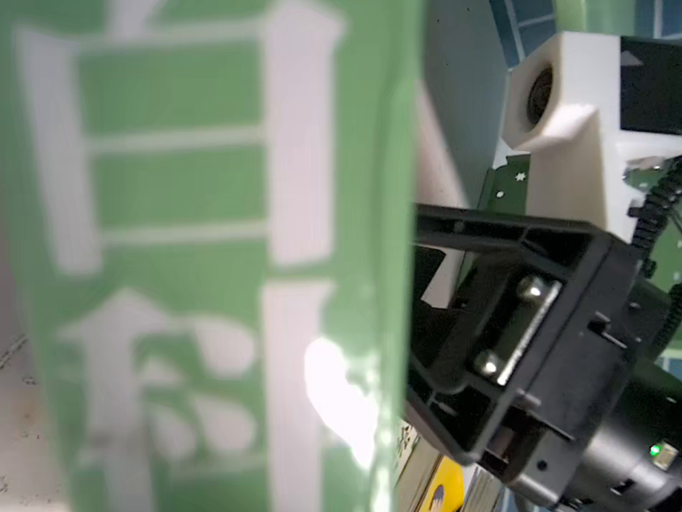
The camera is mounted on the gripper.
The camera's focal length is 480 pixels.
- Which is closer: the spot at pixel (522,339), the spot at pixel (587,151)?
- The spot at pixel (522,339), I think.
- Quick check: how far is the spot at pixel (633,94) from the spot at pixel (581,321)?
- About 8.4 cm.
- Measure the spot at pixel (587,151) to the spot at pixel (522,339), straight line.
- It comes to 8.4 cm.
- Give me the range from the camera to the spot at pixel (633,94).
- 17.8 cm from the camera.
- the spot at pixel (612,84) or the spot at pixel (441,484) nearer to camera
- The spot at pixel (612,84), it seems.
- Please compute the straight-line distance between the spot at pixel (441,484) and the spot at pixel (612,84).
- approx 34.2 cm
- Which is farther away in this picture, the spot at pixel (581,321) or the spot at pixel (570,112)?
- the spot at pixel (570,112)
